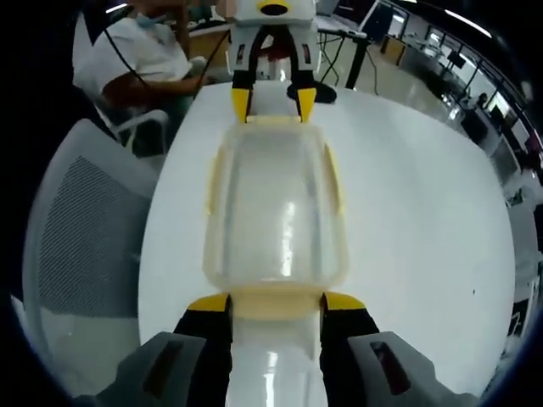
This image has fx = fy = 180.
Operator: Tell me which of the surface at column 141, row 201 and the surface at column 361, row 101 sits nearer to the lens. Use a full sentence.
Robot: Between the surface at column 141, row 201 and the surface at column 361, row 101, the lens is nearest to the surface at column 141, row 201.
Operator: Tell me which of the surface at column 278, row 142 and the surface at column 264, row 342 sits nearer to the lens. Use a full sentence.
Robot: Between the surface at column 278, row 142 and the surface at column 264, row 342, the lens is nearest to the surface at column 264, row 342.
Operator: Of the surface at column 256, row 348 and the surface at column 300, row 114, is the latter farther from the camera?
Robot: Yep
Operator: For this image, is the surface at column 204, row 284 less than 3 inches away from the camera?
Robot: Nope
